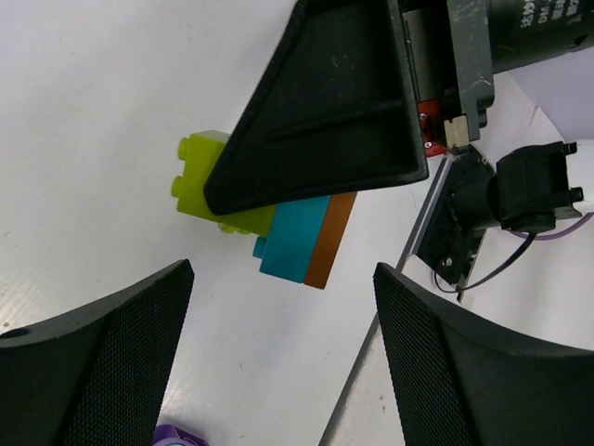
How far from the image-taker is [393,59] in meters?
0.099

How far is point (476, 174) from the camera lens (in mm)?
507

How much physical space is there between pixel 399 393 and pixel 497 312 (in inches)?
18.60

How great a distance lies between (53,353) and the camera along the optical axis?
6.7 cm

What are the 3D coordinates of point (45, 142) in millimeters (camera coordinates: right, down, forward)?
(-195, -64, 280)

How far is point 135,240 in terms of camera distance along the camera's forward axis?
299 mm

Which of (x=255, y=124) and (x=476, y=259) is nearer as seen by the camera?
(x=255, y=124)

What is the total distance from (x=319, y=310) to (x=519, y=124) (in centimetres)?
47.4

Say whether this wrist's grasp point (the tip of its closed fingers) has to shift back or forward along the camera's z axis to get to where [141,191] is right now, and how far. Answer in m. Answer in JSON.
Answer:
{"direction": "forward", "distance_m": 0.159}

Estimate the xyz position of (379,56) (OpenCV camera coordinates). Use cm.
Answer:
(2.4, -4.9, 10.4)

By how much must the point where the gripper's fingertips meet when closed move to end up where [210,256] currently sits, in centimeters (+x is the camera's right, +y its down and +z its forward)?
(-7.1, 1.1, 17.7)

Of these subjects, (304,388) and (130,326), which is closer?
(130,326)

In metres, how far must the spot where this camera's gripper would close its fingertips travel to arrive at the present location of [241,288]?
0.195

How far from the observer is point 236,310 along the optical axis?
0.329 meters

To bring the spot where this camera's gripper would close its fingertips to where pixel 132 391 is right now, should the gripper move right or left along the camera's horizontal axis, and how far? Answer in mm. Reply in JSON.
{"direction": "left", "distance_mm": 39}

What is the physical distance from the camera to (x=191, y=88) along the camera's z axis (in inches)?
13.51

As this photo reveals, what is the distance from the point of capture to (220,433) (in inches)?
12.05

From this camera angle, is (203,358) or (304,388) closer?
(203,358)

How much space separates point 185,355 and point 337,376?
155 millimetres

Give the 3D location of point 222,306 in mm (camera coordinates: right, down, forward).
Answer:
(-65, 72, 324)

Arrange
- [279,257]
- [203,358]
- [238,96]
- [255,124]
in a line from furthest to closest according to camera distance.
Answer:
[238,96]
[203,358]
[279,257]
[255,124]

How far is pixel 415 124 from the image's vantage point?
10.3 centimetres

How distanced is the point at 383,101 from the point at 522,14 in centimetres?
5.1

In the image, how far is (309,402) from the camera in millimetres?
348

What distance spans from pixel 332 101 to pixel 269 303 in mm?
261

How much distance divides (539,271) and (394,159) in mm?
582

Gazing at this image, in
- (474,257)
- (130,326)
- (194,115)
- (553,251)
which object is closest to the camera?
(130,326)
